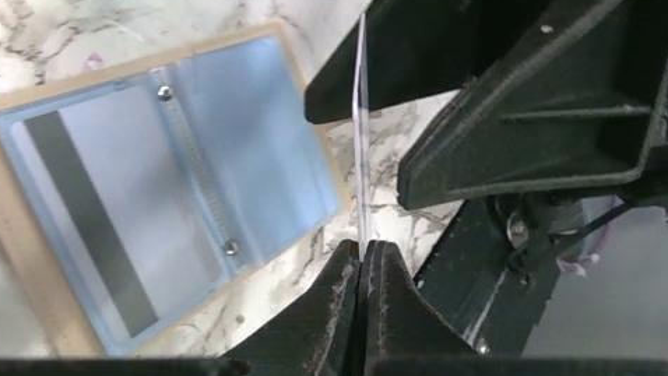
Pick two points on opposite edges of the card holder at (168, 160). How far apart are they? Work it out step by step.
Physical size ≈ 9.4 cm
Edges: (131, 75), (227, 280)
Apparent size = √((227 − 131)² + (280 − 75)²) = 226 px
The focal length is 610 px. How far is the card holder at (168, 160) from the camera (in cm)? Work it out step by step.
Depth = focal length × physical size / apparent size = 610 × 9.4 / 226 = 25.4 cm
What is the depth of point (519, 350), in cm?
45.2
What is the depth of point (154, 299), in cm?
23.8
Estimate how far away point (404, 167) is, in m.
0.17
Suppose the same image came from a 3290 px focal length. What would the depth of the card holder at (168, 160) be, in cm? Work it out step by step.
Depth = focal length × physical size / apparent size = 3290 × 9.4 / 226 = 136.8 cm
